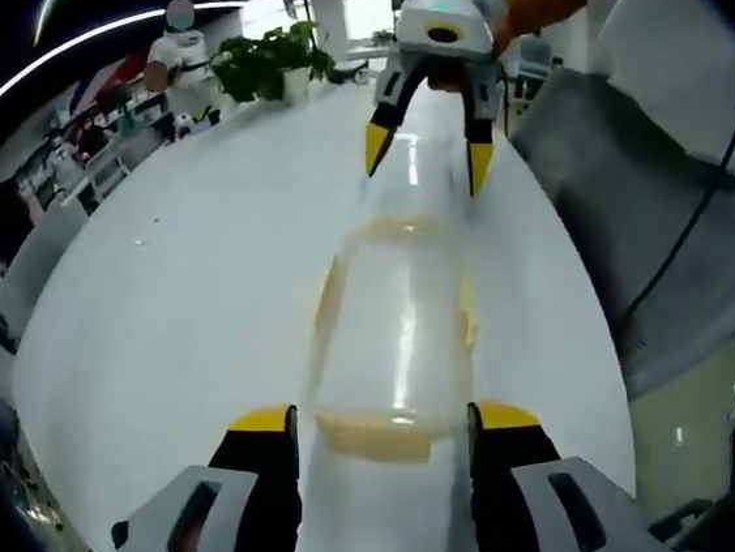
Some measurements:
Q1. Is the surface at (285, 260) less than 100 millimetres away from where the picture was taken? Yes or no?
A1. no

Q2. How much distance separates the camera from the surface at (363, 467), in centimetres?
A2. 13.8

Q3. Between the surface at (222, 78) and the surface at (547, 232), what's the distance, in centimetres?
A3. 83.5

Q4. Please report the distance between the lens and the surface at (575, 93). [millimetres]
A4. 240

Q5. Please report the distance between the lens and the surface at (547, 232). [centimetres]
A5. 24.1

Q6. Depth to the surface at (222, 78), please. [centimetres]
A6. 54.4

